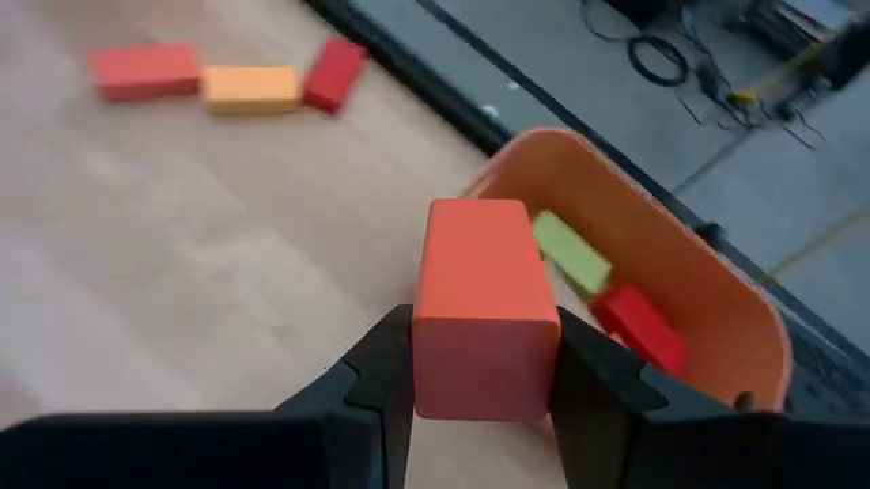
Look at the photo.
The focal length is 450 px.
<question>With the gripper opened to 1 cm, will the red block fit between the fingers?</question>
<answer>nope</answer>
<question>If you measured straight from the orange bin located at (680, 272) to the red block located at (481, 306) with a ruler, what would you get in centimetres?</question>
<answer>26 cm</answer>
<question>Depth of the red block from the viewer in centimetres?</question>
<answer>9 cm</answer>
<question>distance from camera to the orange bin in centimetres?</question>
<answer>30 cm</answer>
